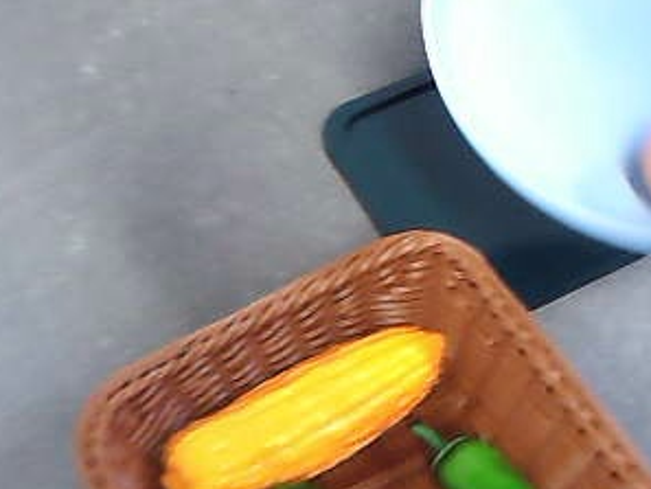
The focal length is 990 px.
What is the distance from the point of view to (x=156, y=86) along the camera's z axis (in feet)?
2.06

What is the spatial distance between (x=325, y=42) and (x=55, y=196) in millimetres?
190

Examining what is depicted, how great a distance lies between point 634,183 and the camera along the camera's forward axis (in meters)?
0.46

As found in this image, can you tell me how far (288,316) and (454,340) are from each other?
0.08m

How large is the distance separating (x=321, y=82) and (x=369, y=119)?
47 millimetres

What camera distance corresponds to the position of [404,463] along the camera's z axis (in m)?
0.46

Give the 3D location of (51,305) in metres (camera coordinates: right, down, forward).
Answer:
(-0.146, 0.033, 0.547)

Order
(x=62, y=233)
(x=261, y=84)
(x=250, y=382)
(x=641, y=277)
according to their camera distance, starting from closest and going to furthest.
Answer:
(x=250, y=382) < (x=641, y=277) < (x=62, y=233) < (x=261, y=84)

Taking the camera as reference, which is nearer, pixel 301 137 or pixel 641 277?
pixel 641 277

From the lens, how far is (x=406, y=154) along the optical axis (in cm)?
57.2

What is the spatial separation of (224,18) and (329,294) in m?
0.27

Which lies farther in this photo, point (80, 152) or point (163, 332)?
point (80, 152)

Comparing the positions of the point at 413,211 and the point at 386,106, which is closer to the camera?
the point at 413,211

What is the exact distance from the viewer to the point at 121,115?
2.030 ft

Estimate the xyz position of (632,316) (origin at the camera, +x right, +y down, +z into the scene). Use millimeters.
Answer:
(159, 37, 506)

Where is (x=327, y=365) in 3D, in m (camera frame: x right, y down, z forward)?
(0.001, 0.054, 0.444)

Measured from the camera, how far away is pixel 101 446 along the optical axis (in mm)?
423

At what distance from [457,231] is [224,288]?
13.0 cm

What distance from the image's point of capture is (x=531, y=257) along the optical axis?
1.718 ft

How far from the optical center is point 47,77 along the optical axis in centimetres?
64.1

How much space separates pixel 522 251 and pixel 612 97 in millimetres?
95

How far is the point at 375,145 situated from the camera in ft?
1.90

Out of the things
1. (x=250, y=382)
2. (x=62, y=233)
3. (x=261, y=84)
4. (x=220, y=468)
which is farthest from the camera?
(x=261, y=84)
